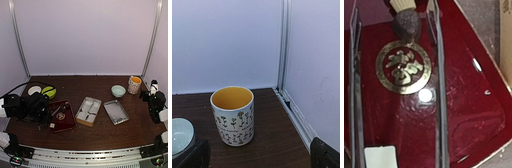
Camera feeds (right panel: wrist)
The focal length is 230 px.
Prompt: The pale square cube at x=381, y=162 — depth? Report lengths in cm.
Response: 18.7 centimeters

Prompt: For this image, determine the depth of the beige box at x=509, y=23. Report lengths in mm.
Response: 241 millimeters

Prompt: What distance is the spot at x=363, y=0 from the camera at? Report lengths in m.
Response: 0.232 meters

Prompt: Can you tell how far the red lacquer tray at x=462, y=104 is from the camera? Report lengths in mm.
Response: 231 millimeters

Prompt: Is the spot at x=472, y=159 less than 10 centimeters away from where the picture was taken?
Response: nope

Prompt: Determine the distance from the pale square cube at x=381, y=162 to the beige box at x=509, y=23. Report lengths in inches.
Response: 7.8 inches

